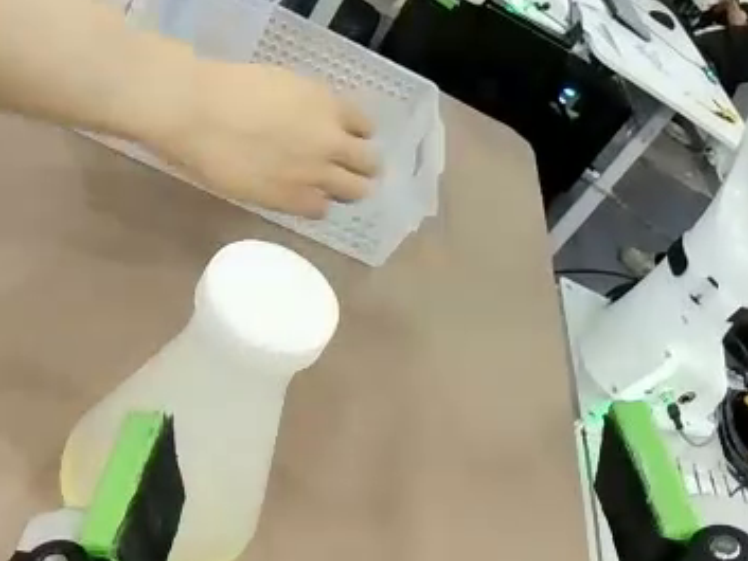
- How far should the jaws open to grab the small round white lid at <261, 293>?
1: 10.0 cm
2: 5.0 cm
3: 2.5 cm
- 2
